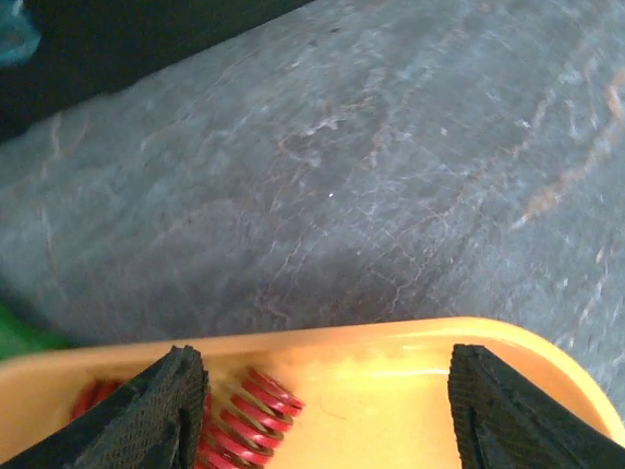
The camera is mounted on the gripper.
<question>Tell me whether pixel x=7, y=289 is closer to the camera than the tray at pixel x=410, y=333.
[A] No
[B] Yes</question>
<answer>A</answer>
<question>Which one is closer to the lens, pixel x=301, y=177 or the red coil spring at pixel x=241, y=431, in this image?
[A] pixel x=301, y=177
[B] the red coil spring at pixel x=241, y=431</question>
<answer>B</answer>
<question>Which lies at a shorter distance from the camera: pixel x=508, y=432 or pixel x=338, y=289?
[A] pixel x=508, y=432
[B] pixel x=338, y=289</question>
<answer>A</answer>
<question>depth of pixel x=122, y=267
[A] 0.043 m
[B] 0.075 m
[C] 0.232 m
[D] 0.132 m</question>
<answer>C</answer>
